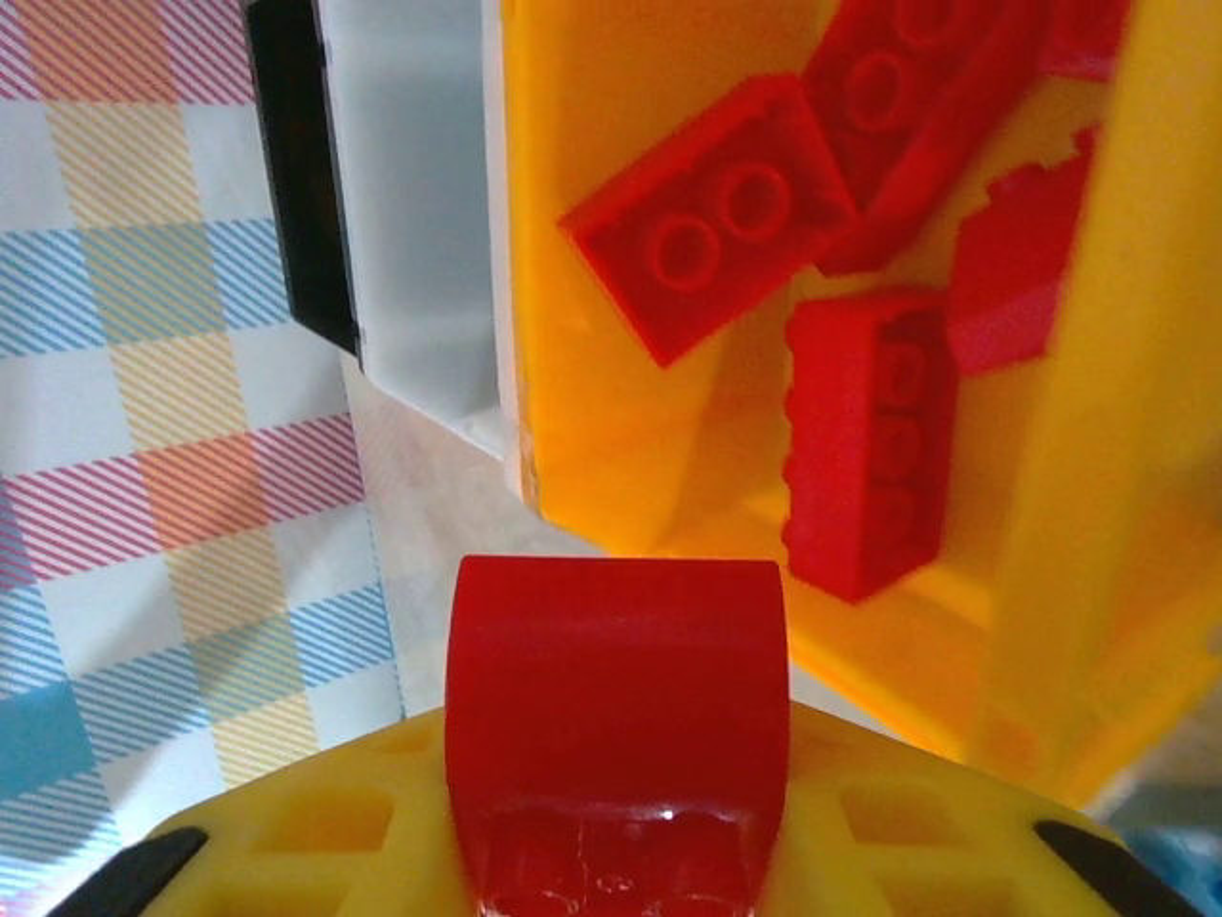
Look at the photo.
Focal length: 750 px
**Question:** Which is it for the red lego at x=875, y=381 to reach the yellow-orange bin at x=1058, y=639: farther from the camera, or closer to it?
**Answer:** closer

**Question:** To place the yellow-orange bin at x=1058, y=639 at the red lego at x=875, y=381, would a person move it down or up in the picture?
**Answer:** up

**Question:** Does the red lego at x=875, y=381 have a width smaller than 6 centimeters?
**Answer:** yep

